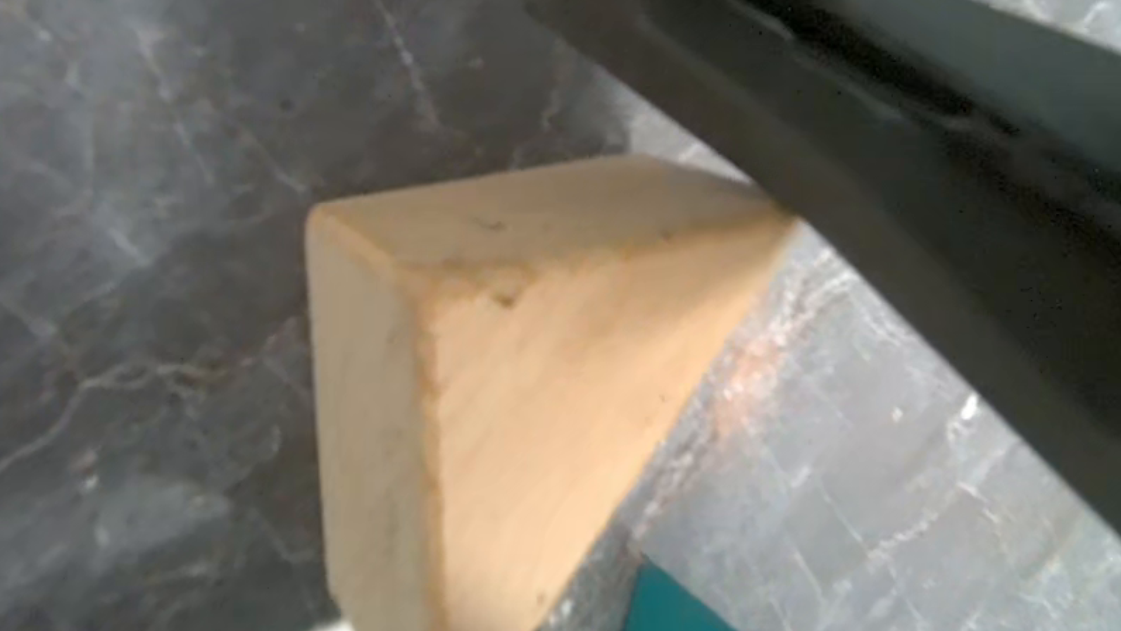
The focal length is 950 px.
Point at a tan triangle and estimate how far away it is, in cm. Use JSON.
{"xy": [531, 310], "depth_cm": 7.8}
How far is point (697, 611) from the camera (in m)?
0.119
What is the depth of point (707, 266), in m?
0.091
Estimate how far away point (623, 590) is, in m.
0.127
